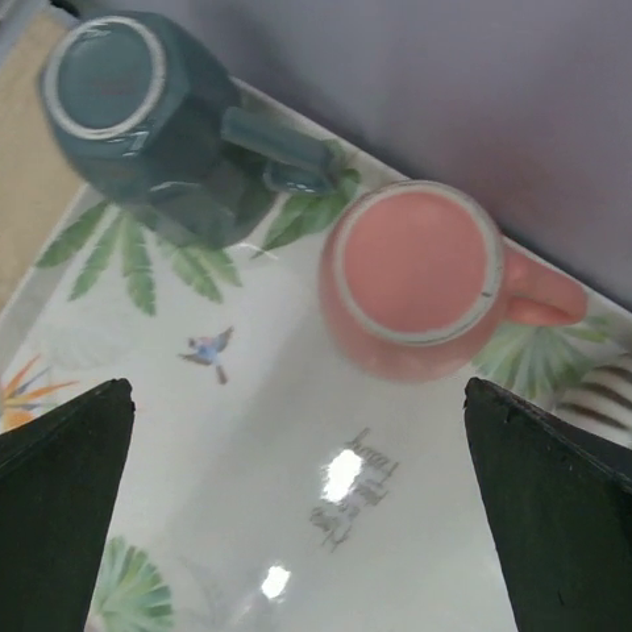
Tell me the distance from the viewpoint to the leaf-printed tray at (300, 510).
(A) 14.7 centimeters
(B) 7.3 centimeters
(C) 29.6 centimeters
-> C
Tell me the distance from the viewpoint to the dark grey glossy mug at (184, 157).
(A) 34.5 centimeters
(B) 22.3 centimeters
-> B
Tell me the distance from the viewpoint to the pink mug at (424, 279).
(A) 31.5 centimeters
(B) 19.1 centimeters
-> B
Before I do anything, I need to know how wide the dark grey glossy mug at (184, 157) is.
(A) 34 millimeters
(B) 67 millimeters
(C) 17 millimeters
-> B
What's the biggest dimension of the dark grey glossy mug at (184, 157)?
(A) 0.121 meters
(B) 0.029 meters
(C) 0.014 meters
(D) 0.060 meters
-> A
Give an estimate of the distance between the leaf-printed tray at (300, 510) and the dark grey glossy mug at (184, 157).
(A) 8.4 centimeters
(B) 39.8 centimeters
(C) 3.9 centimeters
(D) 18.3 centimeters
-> D
